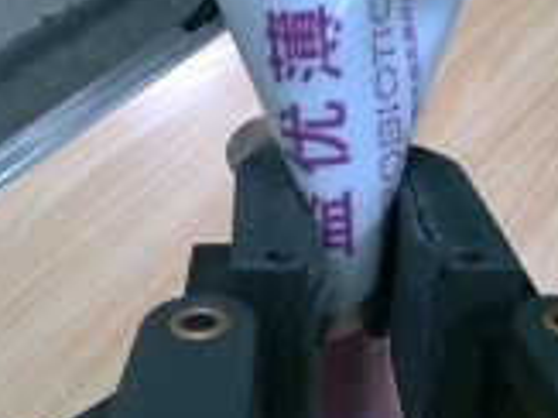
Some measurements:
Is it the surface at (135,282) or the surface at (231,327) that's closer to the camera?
the surface at (231,327)
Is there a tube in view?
yes
